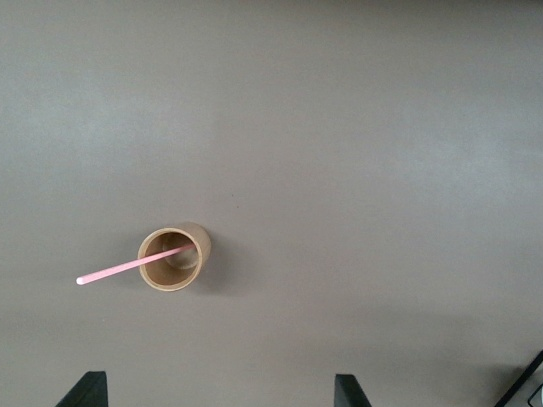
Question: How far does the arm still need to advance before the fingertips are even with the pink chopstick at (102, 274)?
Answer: Close to 25.4 centimeters.

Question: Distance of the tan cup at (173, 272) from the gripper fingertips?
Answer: Looks like 42.7 centimeters.

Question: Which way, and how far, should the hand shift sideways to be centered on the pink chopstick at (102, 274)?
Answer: 14.6 centimeters left, more or less.

